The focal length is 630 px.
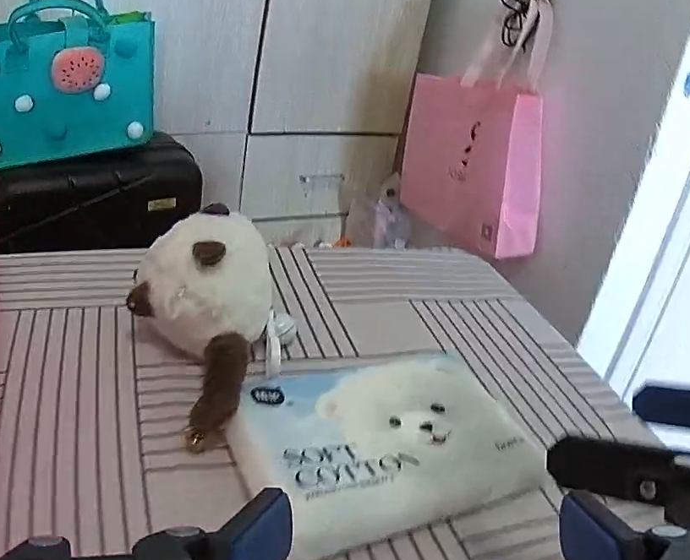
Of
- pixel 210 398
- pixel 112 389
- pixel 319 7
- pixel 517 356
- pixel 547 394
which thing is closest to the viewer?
pixel 210 398

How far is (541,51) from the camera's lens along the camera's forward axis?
35.00 inches

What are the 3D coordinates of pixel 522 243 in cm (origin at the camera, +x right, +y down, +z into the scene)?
(26.4, -5.8, 92.2)

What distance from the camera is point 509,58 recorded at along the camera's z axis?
92.9 cm

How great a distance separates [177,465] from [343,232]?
1.113m

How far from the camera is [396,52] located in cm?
119.6

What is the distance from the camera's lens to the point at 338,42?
1133 mm

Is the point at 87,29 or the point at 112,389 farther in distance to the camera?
the point at 87,29

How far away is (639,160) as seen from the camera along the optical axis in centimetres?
73.8

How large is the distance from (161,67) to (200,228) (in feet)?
2.706

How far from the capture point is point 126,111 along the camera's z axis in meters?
0.867

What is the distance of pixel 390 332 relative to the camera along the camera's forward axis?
1.220 feet

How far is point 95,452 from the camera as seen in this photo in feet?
0.821

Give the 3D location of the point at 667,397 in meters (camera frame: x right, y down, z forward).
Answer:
(0.121, 0.042, 0.212)

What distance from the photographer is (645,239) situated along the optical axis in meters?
0.791

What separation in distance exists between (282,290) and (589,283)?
0.578 metres

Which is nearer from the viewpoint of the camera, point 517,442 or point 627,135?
point 517,442

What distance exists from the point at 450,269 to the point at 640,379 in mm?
643

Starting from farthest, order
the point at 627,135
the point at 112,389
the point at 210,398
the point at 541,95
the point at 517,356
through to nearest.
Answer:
the point at 541,95 > the point at 627,135 > the point at 517,356 > the point at 112,389 > the point at 210,398

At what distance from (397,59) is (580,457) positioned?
1143 mm

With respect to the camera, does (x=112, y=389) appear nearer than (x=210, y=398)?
No

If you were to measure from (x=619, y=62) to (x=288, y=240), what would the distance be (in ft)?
2.497

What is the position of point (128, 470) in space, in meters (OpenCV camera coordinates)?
(-0.092, 0.077, 0.244)
